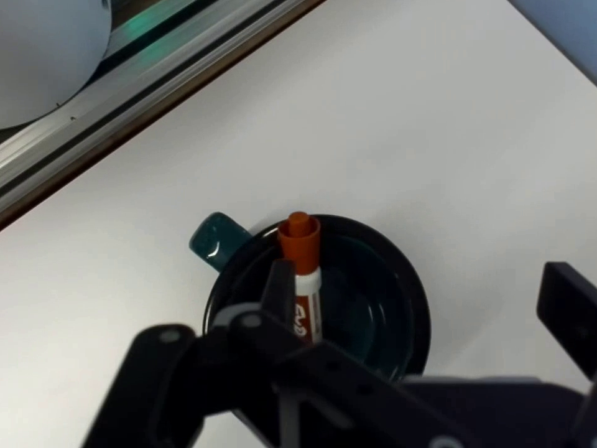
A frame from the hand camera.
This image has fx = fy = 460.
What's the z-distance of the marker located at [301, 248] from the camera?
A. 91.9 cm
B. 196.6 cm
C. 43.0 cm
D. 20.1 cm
D
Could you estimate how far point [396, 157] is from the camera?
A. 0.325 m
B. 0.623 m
A
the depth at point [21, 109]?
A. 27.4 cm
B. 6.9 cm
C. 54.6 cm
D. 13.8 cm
A
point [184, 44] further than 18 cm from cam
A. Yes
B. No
A
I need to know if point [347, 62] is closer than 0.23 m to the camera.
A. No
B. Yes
A
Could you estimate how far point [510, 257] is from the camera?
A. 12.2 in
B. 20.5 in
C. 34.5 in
A
